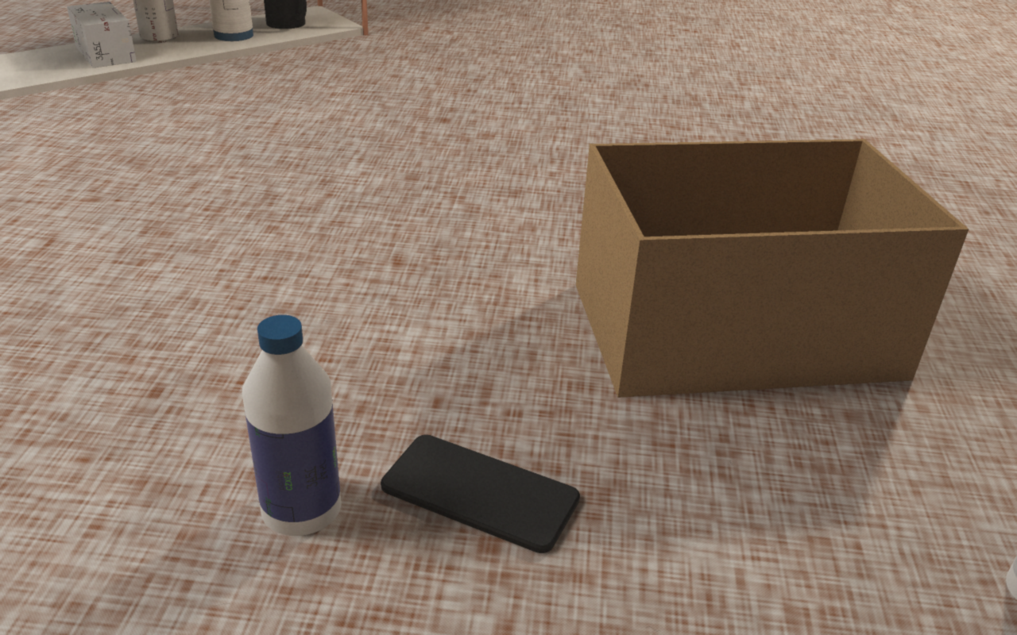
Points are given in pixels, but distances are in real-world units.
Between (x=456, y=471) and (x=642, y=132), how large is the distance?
2.643ft

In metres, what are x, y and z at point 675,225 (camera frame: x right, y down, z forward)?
(0.182, -0.101, 0.985)

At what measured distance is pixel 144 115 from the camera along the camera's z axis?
136.8 centimetres

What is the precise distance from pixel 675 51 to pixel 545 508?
1.25 meters

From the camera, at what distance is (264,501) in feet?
2.26

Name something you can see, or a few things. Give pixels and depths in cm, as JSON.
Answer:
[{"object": "phone", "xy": [482, 492], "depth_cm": 73.2}]

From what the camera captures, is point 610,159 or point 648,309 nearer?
point 648,309

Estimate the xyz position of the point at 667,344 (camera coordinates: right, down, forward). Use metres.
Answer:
(0.145, 0.024, 0.825)

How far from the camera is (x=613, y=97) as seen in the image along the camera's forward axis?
1.52m

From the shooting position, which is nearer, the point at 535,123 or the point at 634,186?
the point at 634,186

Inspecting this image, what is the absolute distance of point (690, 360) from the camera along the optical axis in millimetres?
841

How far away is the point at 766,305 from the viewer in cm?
81.7

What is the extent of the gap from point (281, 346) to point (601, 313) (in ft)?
1.25

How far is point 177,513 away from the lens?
2.334 ft

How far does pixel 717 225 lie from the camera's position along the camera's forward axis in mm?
993

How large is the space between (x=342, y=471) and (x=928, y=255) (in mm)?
550

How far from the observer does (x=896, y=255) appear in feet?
2.64

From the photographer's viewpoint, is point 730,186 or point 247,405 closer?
point 247,405
